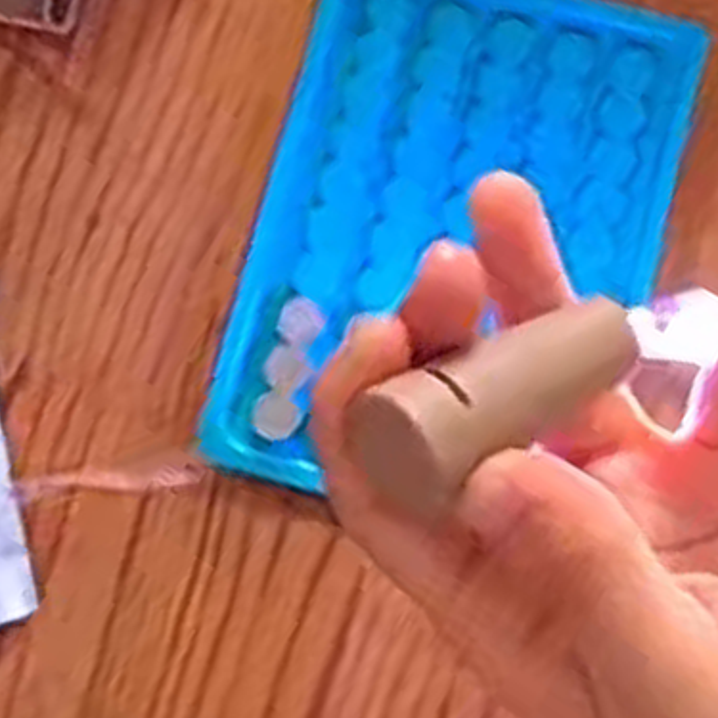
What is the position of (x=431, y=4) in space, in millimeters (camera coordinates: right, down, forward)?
(18, -88, 368)

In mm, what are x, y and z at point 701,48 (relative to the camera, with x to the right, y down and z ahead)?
(84, -76, 362)

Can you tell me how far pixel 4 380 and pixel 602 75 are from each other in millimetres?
165

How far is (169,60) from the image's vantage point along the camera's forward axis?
38.1cm

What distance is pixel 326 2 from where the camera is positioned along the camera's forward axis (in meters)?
0.371

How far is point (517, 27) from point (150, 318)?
116 millimetres

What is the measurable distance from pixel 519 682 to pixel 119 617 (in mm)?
148

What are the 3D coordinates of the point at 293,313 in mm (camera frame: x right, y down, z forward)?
(-15, -11, 360)

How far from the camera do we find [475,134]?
0.366 metres

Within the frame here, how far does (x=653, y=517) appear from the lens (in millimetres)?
262

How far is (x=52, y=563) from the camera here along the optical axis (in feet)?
1.204

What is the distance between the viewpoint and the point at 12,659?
1.196 ft

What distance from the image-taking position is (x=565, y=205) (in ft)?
1.190

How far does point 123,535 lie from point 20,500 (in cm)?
2.6

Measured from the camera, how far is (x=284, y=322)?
14.17 inches

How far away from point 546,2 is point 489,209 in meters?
0.138

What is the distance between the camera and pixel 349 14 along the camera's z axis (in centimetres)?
36.9

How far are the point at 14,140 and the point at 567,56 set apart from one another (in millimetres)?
141
